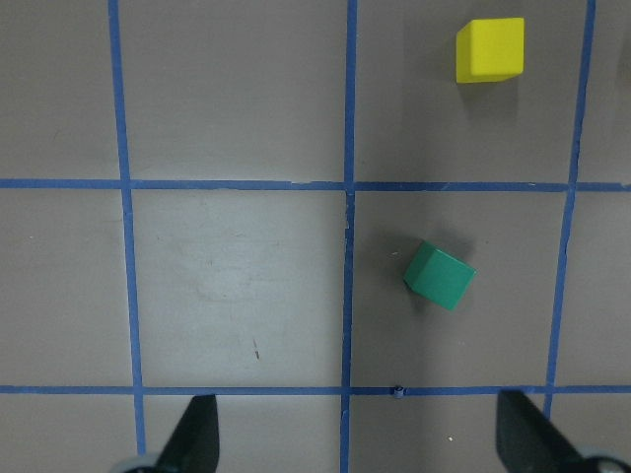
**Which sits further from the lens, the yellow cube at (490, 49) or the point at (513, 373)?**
The point at (513, 373), it's more distant.

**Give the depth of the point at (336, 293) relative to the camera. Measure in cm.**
51.3 centimeters.

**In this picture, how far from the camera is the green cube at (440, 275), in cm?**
Estimated at 45.5 centimeters.

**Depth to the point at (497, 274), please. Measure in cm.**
I'd estimate 51.2 centimeters.

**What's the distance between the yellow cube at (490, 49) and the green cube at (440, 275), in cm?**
I'd say 21.7 centimeters.

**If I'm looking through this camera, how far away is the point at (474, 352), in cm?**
About 52.8 centimeters from the camera.

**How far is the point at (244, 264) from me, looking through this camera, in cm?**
Depth: 50.5 centimeters.

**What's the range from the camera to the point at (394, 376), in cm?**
53.2 centimeters, roughly.

